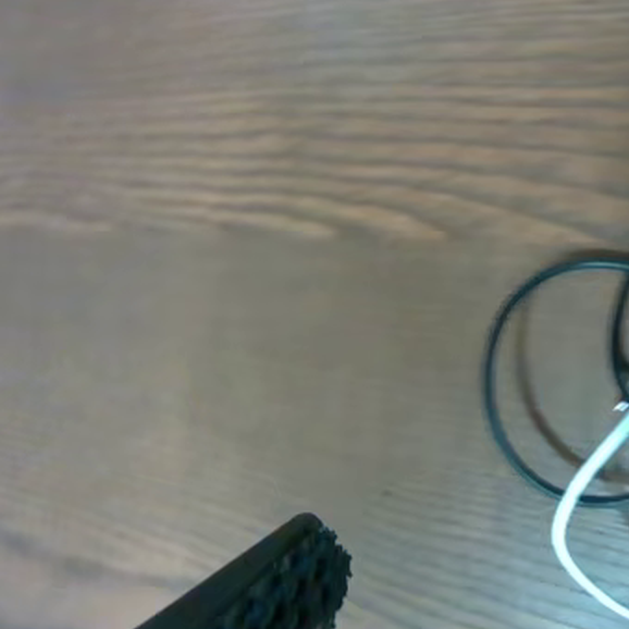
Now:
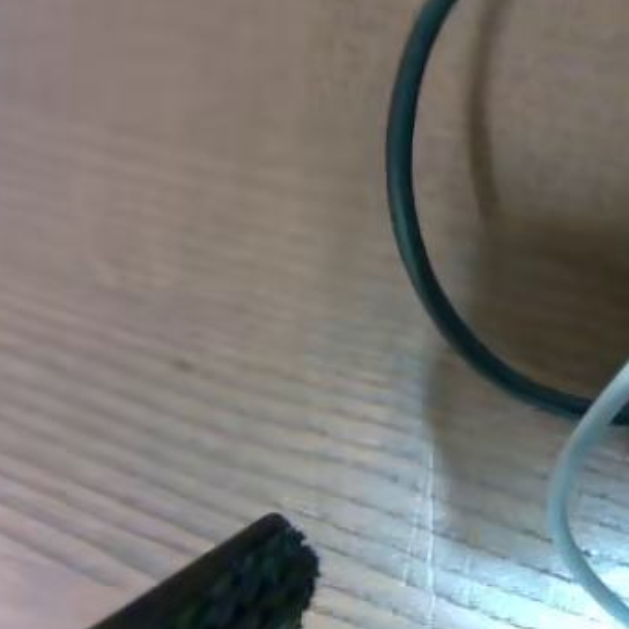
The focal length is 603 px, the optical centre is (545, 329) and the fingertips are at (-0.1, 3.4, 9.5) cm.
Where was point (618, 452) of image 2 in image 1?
[613, 522]
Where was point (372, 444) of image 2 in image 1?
[485, 528]
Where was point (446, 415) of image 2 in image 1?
[522, 509]
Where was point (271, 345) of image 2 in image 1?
[432, 479]
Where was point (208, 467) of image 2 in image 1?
[401, 548]
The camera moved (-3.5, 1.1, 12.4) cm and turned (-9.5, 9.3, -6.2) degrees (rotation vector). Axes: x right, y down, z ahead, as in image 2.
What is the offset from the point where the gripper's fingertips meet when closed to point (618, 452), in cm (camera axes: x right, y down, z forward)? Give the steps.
In image 1: (613, 522)
Lens distortion: small
Without the rotation = (613, 522) rotated by (9.5, -9.3, 6.2) degrees = (499, 417)
Shift in x = 499 − 618 = -119 px
Pixels from centre = 499 − 545 = -46 px
Depth = (focal length × move right − pixels from centre × move ahead) ÷ shift = (603 × (-3.5) − (-46) × 12.4) ÷ (-119) = (-2110.5 − (-570.4)) ÷ (-119) = -1540.1 ÷ (-119) = 12.9 cm
Right of the camera = (x − centre x) × depth ÷ focal length = (618 − 545) × 12.9 ÷ 603 = 1.6 cm
Down from the camera = (y − centre y) × depth ÷ focal length = (452 − 329) × 12.9 ÷ 603 = 2.6 cm
From the fingertips = (right, down, depth) − fingertips = (1.6, 2.6, 12.9) − (-0.1, 3.4, 9.5) = (1.7, -0.8, 3.4) cm
Between the fingers? no
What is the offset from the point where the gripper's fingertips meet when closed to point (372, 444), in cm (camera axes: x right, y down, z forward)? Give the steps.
In image 1: (485, 528)
Lens distortion: small
Without the rotation = (485, 528) rotated by (9.5, -9.3, 6.2) degrees = (372, 414)
Shift in y = 414 − 444 = -30 px
Pixels from centre = 414 − 329 = 85 px
Depth = (focal length × move down − pixels from centre × move ahead) ÷ shift = (603 × 1.1 − 85 × 12.4) ÷ (-30) = (663.3 − 1054) ÷ (-30) = -390.7 ÷ (-30) = 13.0 cm
Right of the camera = (x − centre x) × depth ÷ focal length = (372 − 545) × 13.0 ÷ 603 = -3.7 cm
Down from the camera = (y − centre y) × depth ÷ focal length = (444 − 329) × 13.0 ÷ 603 = 2.5 cm
From the fingertips = (right, down, depth) − fingertips = (-3.7, 2.5, 13.0) − (-0.1, 3.4, 9.5) = (-3.6, -0.9, 3.5) cm
Between the fingers? no
